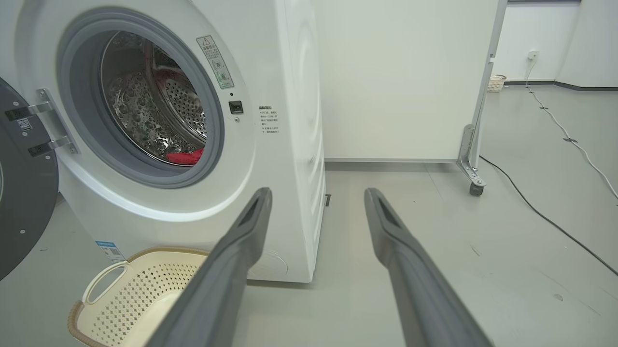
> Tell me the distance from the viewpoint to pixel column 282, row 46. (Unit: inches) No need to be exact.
About 13 inches.
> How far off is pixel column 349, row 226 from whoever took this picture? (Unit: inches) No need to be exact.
About 30 inches.
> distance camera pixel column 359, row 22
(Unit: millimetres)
About 743 millimetres.
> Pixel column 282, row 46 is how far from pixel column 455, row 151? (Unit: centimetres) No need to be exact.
About 85 centimetres.
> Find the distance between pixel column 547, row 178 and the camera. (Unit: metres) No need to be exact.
About 0.89 metres.
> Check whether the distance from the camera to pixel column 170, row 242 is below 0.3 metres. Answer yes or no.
No.
